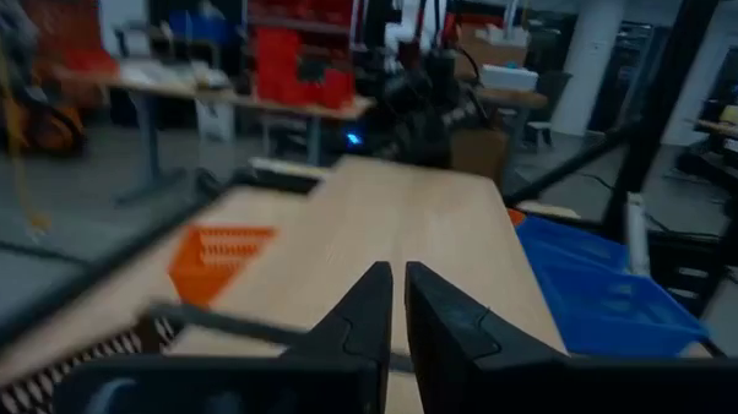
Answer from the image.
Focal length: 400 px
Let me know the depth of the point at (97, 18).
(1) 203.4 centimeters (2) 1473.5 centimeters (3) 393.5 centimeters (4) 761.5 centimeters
(3)
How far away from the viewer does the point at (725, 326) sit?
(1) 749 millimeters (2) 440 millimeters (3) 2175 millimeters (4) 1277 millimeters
(3)
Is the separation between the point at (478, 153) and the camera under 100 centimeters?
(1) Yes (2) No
(2)
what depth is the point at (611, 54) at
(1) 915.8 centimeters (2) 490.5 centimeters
(2)
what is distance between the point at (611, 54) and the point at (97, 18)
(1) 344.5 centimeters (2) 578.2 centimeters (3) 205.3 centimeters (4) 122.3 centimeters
(2)
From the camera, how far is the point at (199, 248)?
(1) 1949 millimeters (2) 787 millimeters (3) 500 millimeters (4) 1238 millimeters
(3)
